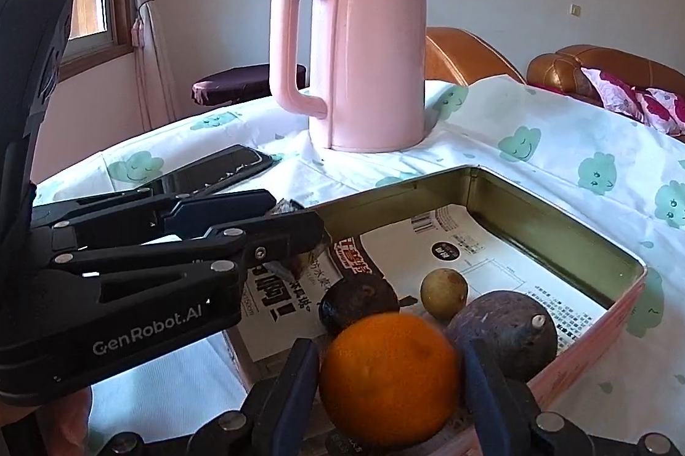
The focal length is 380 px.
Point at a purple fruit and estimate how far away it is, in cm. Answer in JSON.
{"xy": [506, 326], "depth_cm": 13.9}
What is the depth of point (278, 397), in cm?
8.7
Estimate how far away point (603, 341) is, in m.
0.161
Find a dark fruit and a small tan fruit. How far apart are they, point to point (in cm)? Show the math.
Dark fruit: at (358, 304), depth ≈ 17.9 cm
Small tan fruit: at (443, 292), depth ≈ 19.3 cm
Difference across the image ≈ 4.3 cm
Depth difference = 19.3 - 17.9 = 1.4 cm
Straight-line distance = √(difference across the image² + depth difference²) = √(4.3² + 1.4²) = 4.5 cm
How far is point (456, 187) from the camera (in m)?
0.271
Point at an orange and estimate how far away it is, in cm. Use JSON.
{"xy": [389, 378], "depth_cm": 10.3}
